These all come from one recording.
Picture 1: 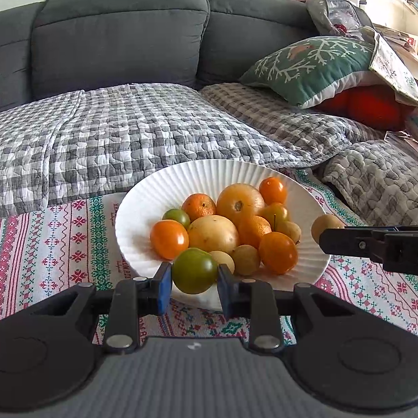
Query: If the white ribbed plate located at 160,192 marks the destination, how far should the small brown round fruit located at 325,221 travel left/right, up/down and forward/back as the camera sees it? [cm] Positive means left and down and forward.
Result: 13.7, -2.9, 11.1
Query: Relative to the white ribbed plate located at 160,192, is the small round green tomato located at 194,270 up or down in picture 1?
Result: down
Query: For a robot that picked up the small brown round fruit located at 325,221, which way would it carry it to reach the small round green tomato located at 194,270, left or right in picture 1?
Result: left
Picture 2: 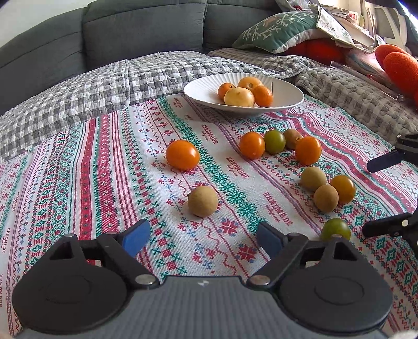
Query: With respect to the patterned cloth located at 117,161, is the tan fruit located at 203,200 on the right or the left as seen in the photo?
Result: right
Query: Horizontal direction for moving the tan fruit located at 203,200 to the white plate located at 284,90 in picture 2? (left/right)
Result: right
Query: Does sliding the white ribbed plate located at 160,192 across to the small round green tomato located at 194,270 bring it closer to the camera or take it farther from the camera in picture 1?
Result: closer
